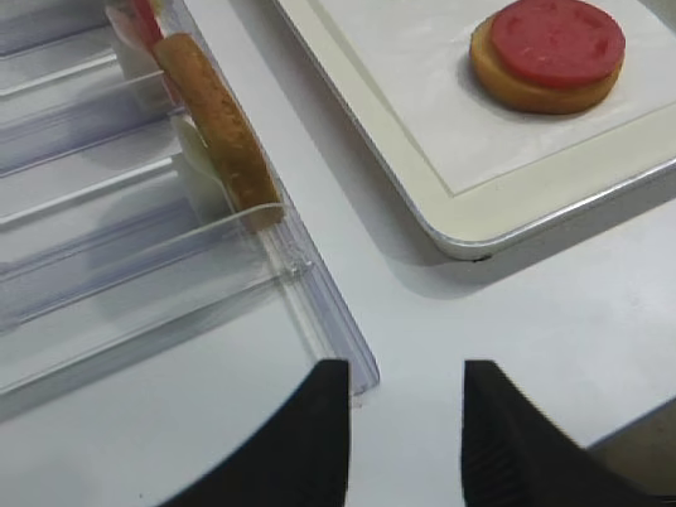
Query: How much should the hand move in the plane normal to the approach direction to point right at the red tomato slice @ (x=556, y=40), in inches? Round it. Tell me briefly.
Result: It's 4in right and 2in up in the gripper's frame.
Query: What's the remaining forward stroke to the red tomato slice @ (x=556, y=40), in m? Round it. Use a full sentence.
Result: The along-axis distance from the fingertips to the red tomato slice @ (x=556, y=40) works out to 0.30m.
